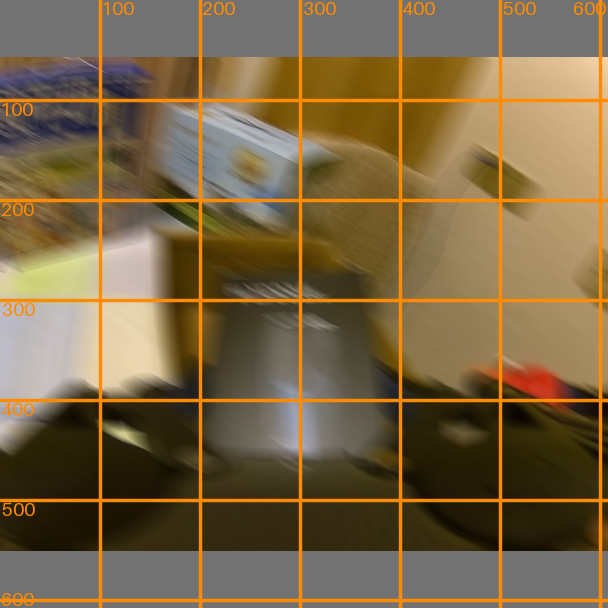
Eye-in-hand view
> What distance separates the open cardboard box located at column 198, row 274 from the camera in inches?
15.4 in.
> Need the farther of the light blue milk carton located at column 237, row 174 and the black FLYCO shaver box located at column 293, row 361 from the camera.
The light blue milk carton.
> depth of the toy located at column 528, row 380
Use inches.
6.5 in.
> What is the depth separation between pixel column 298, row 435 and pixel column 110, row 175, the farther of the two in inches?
10.6 in.
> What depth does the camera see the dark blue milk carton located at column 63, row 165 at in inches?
12.6 in.
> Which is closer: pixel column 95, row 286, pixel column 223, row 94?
Pixel column 95, row 286.
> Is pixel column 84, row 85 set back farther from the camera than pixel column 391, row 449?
Yep.
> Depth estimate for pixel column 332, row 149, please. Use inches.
24.2 in.
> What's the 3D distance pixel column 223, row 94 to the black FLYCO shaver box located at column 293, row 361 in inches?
35.6 in.
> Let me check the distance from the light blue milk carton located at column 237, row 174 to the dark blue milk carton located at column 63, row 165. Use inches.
10.4 in.
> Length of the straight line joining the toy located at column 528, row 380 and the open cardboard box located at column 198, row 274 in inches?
14.4 in.
